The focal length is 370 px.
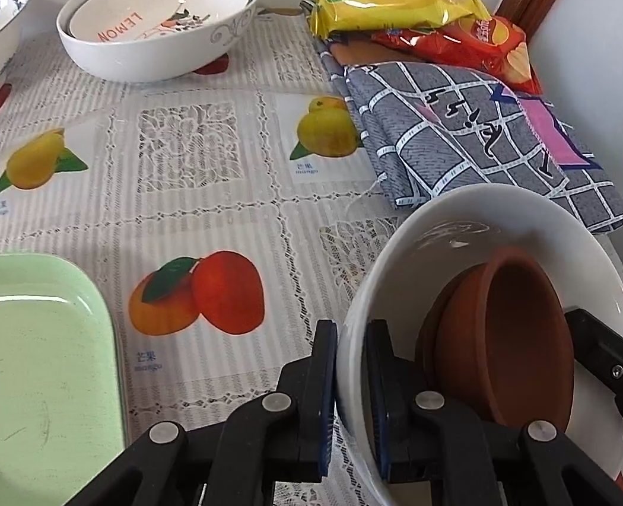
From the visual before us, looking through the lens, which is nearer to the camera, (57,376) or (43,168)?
(57,376)

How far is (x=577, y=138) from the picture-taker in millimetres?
308

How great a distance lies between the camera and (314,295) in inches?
8.83

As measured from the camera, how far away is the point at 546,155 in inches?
11.39

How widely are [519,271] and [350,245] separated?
0.14 meters

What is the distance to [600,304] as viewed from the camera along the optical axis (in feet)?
0.37

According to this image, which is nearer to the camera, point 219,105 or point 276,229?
point 276,229

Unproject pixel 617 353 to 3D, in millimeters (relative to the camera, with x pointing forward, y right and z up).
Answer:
(95, 111, -39)

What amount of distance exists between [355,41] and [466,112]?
0.16 meters

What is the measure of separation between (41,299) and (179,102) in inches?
7.30

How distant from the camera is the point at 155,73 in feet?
0.83

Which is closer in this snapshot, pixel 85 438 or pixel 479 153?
pixel 85 438

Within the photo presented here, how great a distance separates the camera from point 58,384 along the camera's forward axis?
0.16 metres

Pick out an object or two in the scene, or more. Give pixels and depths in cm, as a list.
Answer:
- white bowl [480,216]: 11.4 cm

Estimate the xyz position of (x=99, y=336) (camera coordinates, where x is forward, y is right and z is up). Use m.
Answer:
(0.171, -0.116, -0.046)

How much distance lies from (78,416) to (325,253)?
18.4 centimetres

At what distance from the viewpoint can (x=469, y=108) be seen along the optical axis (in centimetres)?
28.3

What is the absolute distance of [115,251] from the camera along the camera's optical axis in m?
0.21
